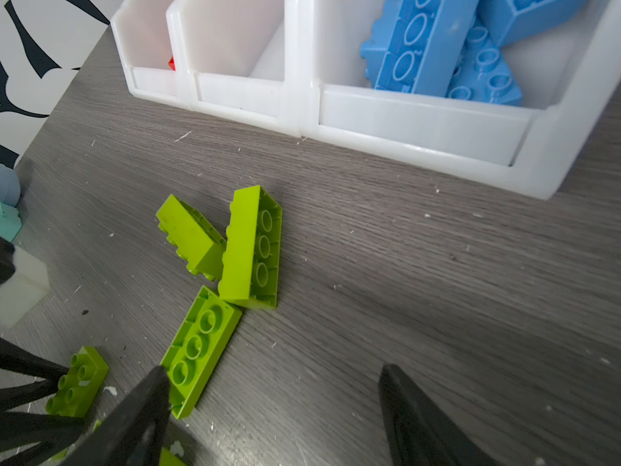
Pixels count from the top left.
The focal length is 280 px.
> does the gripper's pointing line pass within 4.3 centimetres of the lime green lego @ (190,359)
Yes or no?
No
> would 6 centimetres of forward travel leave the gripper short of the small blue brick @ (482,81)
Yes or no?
Yes
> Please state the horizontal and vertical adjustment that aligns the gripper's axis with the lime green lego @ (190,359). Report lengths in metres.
0.051 metres left / 0.062 metres down
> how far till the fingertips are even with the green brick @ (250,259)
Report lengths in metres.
Approx. 0.064 metres
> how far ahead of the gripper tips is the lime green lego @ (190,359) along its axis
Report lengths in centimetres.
Approx. 5.6 centimetres
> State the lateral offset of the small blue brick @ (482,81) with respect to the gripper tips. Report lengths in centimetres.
10.3 centimetres right
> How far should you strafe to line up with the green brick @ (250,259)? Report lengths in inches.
0.5 inches left
